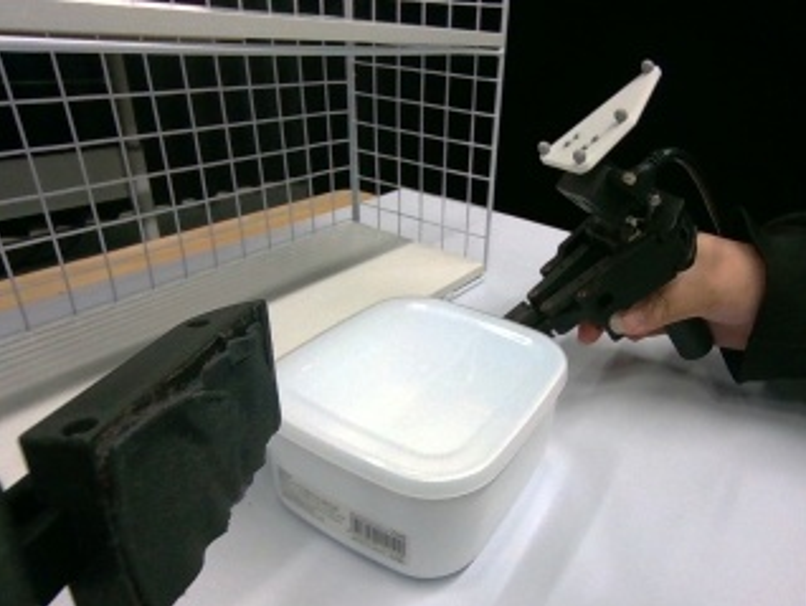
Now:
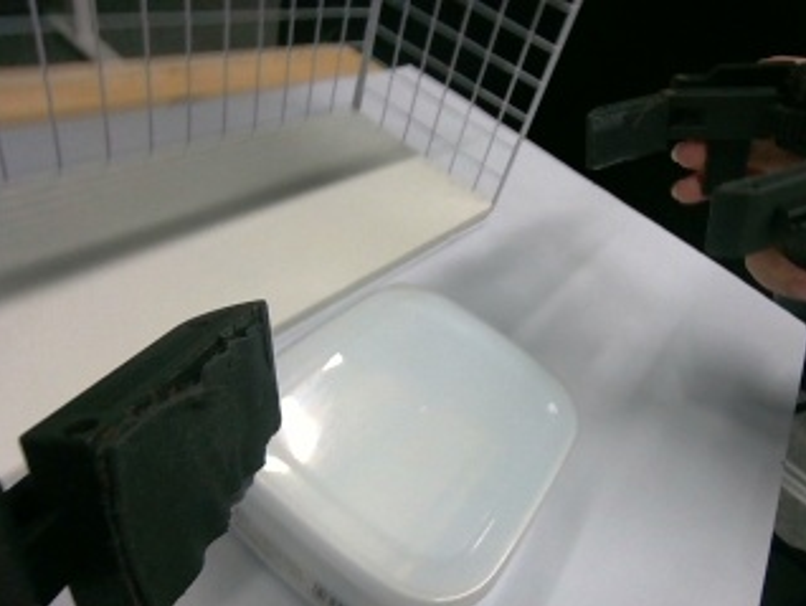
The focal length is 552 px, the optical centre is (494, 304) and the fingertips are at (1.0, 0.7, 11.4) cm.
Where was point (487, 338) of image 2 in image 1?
[476, 318]
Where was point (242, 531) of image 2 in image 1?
[283, 494]
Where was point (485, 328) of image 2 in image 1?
[472, 312]
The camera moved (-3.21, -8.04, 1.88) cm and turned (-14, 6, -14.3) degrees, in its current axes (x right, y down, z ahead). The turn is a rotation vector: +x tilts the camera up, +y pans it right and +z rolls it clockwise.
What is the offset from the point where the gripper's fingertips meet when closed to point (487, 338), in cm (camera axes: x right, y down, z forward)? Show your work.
In image 1: (476, 318)
Lens distortion: small
Without the rotation = (476, 318) rotated by (14, -6, 14.3) degrees = (431, 169)
Disparity in y = 169 − 338 = -169 px
Pixels from centre = 169 − 304 = -135 px
Depth = (focal length × move down − pixels from centre × move ahead) ÷ disparity = (552 × (-8.04) − (-135) × 1.88) ÷ (-169) = (-4438.08 − (-253.8)) ÷ (-169) = -4184.28 ÷ (-169) = 24.8 cm
Right of the camera = (x − centre x) × depth ÷ focal length = (487 − 494) × 24.8 ÷ 552 = -0.3 cm
Down from the camera = (y − centre y) × depth ÷ focal length = (338 − 304) × 24.8 ÷ 552 = 1.5 cm
Offset = (right, down, depth) − fingertips = (-0.3, 1.5, 24.8) − (1.0, 0.7, 11.4) = (-1.3, 0.8, 13.4) cm
Between the fingers? no
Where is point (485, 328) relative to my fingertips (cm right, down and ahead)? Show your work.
In image 1: (472, 312)
Lens distortion: small
Without the rotation = (472, 312) rotated by (14, -6, 14.3) degrees = (428, 162)
Disparity in y = 162 − 328 = -166 px
Pixels from centre = 162 − 304 = -142 px
Depth = (focal length × move down − pixels from centre × move ahead) ÷ disparity = (552 × (-8.04) − (-142) × 1.88) ÷ (-166) = (-4438.08 − (-266.96)) ÷ (-166) = -4171.12 ÷ (-166) = 25.1 cm
Right of the camera = (x − centre x) × depth ÷ focal length = (485 − 494) × 25.1 ÷ 552 = -0.4 cm
Down from the camera = (y − centre y) × depth ÷ focal length = (328 − 304) × 25.1 ÷ 552 = 1.1 cm
Offset = (right, down, depth) − fingertips = (-0.4, 1.1, 25.1) − (1.0, 0.7, 11.4) = (-1.4, 0.4, 13.7) cm
Between the fingers? no
